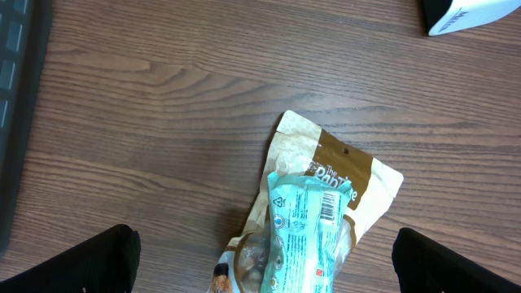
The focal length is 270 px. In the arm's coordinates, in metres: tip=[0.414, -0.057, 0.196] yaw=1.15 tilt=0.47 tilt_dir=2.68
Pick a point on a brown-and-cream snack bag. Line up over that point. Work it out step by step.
Brown-and-cream snack bag: pixel (306, 153)
Going straight down, the gripper lands at: (256, 180)
Gap right in the picture ~ 0.049 m
Gap up in the picture ~ 0.031 m
Picture right, in the arm's axes = (cos(yaw), sin(yaw)) = (cos(1.15), sin(1.15)) = (0.408, 0.913)
Picture up, in the arm's axes = (-sin(yaw), cos(yaw)) = (-0.913, 0.408)
Move = gap right * picture right + gap up * picture up = 0.049 * (0.408, 0.913) + 0.031 * (-0.913, 0.408) = (-0.008, 0.057) m
New position = tip + move = (0.414, -0.057) + (-0.008, 0.057) = (0.406, 0.000) m
Length of the move = sqrt((-0.008)**2 + 0.057**2) = 0.058 m
Lined up already (within 0.02 m)? 0.058 >= 0.02, so no
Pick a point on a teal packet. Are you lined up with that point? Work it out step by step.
Teal packet: pixel (308, 202)
Going straight down, the gripper lands at: (256, 180)
Gap right in the picture ~ 0.047 m
Gap up in the picture ~ -0.014 m
Picture right, in the arm's axes = (cos(yaw), sin(yaw)) = (cos(1.15), sin(1.15)) = (0.408, 0.913)
Picture up, in the arm's axes = (-sin(yaw), cos(yaw)) = (-0.913, 0.408)
Move = gap right * picture right + gap up * picture up = 0.047 * (0.408, 0.913) + (-0.014) * (-0.913, 0.408) = (0.032, 0.037) m
New position = tip + move = (0.414, -0.057) + (0.032, 0.037) = (0.446, -0.020) m
Length of the move = sqrt(0.032**2 + 0.037**2) = 0.049 m
Lined up (within 0.02 m)? 0.049 >= 0.02, so no
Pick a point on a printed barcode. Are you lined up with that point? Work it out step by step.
Printed barcode: pixel (330, 203)
Going straight down, the gripper lands at: (256, 180)
Gap right in the picture ~ 0.067 m
Gap up in the picture ~ -0.015 m
Picture right, in the arm's axes = (cos(yaw), sin(yaw)) = (cos(1.15), sin(1.15)) = (0.408, 0.913)
Picture up, in the arm's axes = (-sin(yaw), cos(yaw)) = (-0.913, 0.408)
Move = gap right * picture right + gap up * picture up = 0.067 * (0.408, 0.913) + (-0.015) * (-0.913, 0.408) = (0.041, 0.055) m
New position = tip + move = (0.414, -0.057) + (0.041, 0.055) = (0.455, -0.002) m
Length of the move = sqrt(0.041**2 + 0.055**2) = 0.069 m
Lined up (within 0.02 m)? 0.069 >= 0.02, so no
